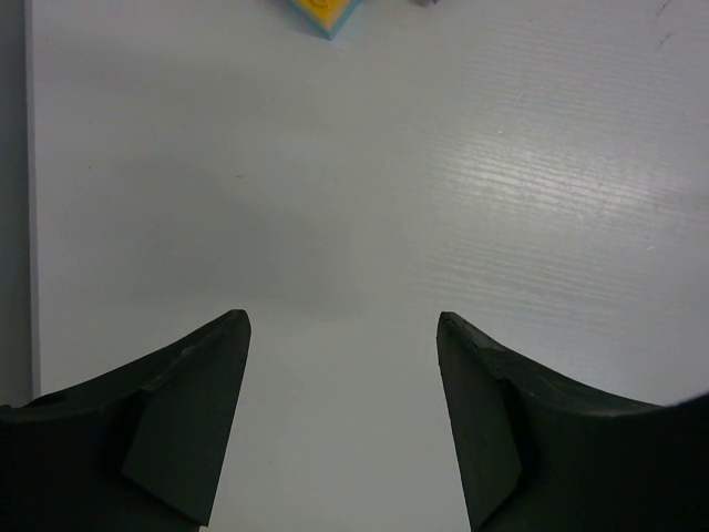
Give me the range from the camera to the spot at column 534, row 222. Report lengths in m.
about 0.267 m
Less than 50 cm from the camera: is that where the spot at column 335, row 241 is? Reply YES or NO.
YES
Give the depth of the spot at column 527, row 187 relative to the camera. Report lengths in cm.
about 26.1 cm
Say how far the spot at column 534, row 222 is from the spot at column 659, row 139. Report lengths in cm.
about 8.4 cm
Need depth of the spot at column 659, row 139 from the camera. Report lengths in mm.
about 251 mm
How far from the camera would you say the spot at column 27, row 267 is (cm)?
about 29.7 cm
